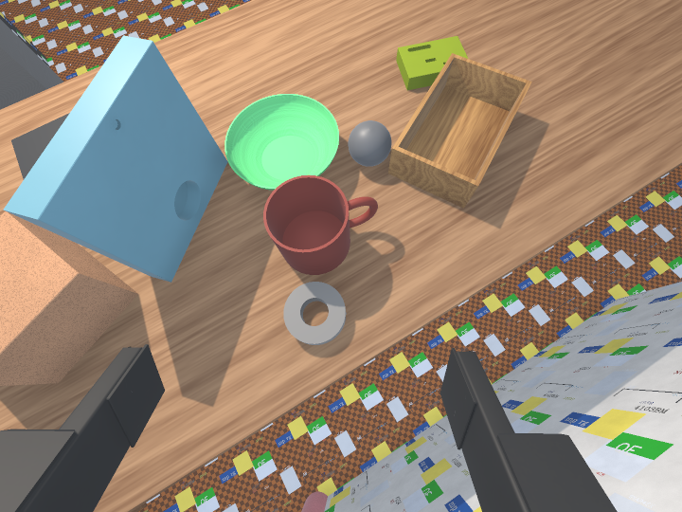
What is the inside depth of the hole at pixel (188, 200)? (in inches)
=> 0.7
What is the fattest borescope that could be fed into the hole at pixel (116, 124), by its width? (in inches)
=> 0.3
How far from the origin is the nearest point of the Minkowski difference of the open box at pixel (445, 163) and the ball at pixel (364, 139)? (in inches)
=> 0.3
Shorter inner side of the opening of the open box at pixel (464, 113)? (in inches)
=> 3.9
